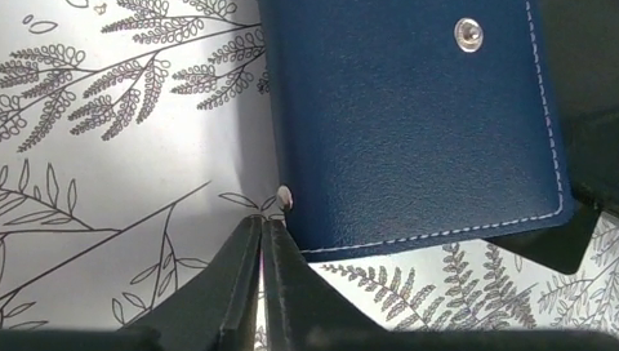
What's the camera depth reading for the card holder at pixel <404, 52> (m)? roughly 0.140 m
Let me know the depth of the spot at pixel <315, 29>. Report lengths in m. roughly 0.133 m
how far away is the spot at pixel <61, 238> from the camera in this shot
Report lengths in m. roughly 0.127 m
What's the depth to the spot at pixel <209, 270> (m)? roughly 0.104 m
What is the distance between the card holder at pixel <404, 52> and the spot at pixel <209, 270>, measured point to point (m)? roughly 0.074 m
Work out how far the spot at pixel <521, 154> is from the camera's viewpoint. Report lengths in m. roughly 0.149 m
